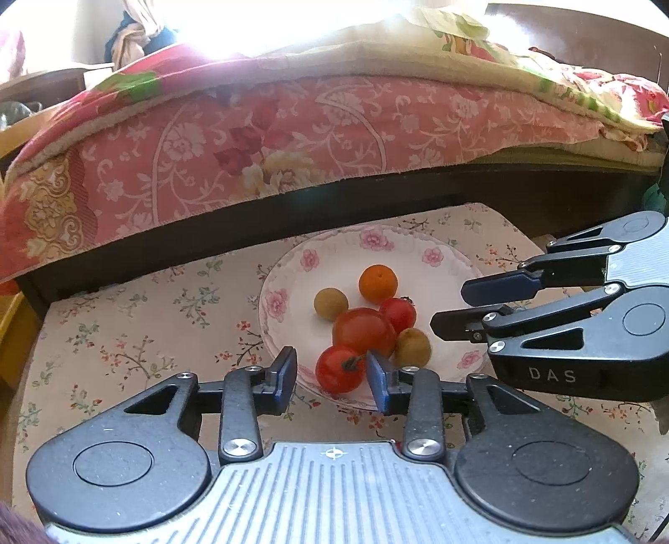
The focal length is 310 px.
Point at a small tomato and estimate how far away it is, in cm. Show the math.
Position in the image: (339, 368)
Edge pixels: (340, 346), (340, 394)
Size in the image = 394 - 346 = 48 px
Actual size ~ 2.9 cm
Depth = focal length * actual size / size in the image = 310 * 2.9 / 48 = 18.7 cm
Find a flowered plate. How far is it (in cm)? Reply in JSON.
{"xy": [275, 302], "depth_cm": 23.9}
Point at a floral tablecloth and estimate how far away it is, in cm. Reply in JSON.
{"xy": [138, 317], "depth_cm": 25.8}
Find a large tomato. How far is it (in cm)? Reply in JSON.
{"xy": [363, 332], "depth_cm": 19.7}
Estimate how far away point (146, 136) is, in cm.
24.4
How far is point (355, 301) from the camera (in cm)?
26.2
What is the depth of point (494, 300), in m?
0.184
